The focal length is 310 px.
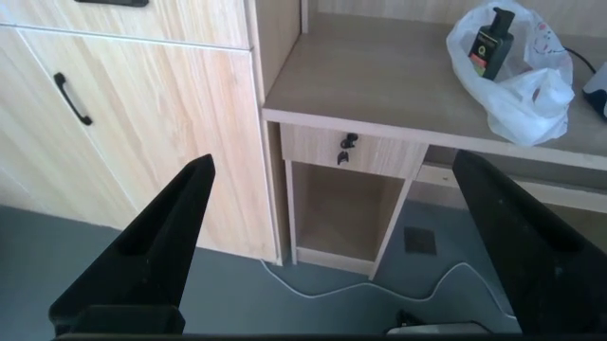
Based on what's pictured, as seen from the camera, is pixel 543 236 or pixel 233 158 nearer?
pixel 543 236

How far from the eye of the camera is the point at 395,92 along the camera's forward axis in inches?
22.96

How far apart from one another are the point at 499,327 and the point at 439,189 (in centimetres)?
44.8

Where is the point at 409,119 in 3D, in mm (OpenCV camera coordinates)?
(180, -93, 534)

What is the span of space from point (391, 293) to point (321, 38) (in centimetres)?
76.0

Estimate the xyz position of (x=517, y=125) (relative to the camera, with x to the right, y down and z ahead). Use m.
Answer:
(0.326, -0.075, 0.478)

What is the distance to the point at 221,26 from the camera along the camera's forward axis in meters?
0.453

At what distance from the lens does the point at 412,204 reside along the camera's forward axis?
1.160 m

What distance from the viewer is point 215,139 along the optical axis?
2.035 ft

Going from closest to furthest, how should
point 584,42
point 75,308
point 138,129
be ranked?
point 75,308
point 138,129
point 584,42

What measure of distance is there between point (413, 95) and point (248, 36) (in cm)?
31.0

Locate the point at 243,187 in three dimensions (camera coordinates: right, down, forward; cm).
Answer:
(-13.5, 2.8, 71.5)

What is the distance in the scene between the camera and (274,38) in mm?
547

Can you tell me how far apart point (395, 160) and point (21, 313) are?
107.5 cm

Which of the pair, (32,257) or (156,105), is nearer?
(156,105)

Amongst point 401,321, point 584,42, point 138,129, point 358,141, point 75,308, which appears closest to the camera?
point 75,308

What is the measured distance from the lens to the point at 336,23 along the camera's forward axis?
2.478 ft

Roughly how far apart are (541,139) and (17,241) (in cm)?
140.0

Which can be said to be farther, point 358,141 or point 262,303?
point 262,303

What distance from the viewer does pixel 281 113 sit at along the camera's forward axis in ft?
1.781

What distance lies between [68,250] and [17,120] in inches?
18.83

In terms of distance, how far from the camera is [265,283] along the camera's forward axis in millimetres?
974

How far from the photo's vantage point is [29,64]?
0.572 metres
